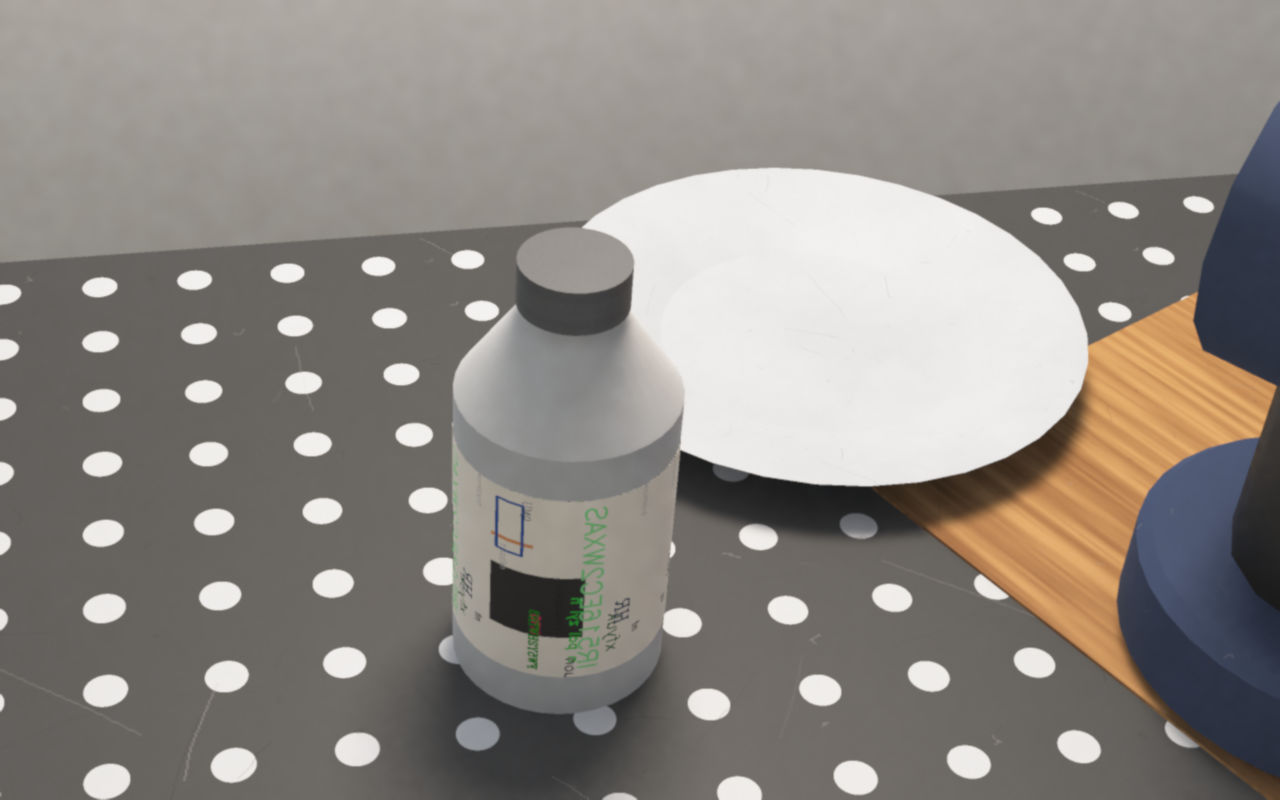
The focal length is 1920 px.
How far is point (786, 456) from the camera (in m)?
0.621
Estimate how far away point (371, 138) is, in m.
1.039
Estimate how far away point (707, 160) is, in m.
1.096
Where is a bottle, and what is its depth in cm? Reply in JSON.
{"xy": [564, 484], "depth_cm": 49.4}
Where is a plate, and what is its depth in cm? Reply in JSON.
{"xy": [847, 325], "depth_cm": 69.6}
